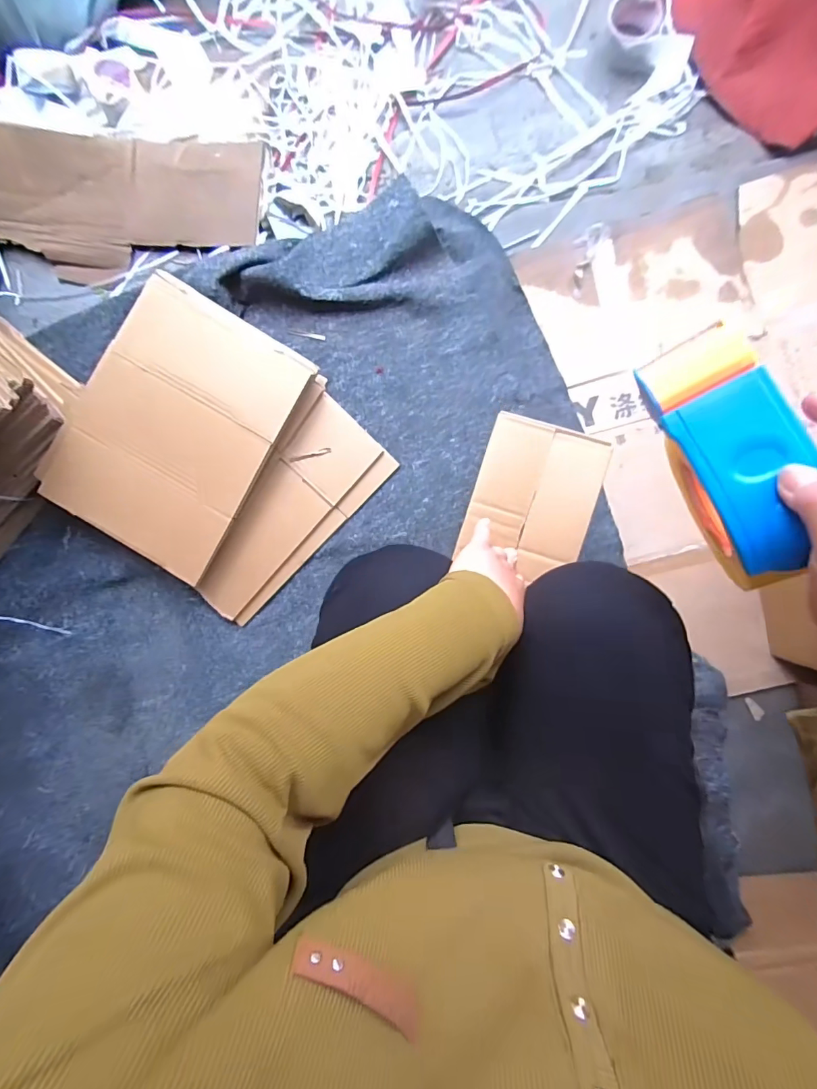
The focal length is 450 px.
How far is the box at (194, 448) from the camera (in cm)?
71.0
